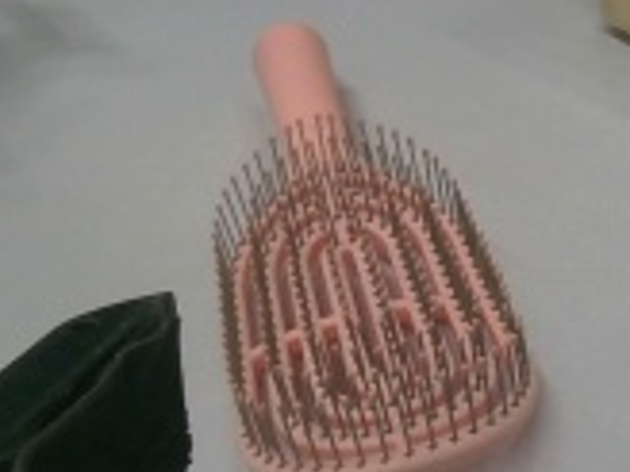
Prompt: What's the range from the camera to pixel (570, 124)?
Response: 29.6 centimetres

Prompt: Report the depth value at pixel (620, 82).
Response: 31.6 centimetres

Prompt: Looking at this photo, what's the depth of pixel (293, 385)?
Response: 18.8 centimetres

Prompt: From the camera's point of view, is pixel (574, 232) or pixel (144, 362) farther away?
Response: Pixel (574, 232)

Prompt: Estimate depth: pixel (124, 366).
Response: 8.1 centimetres

Prompt: What distance is there between pixel (144, 362) and pixel (620, 82)?
Response: 27.8 centimetres

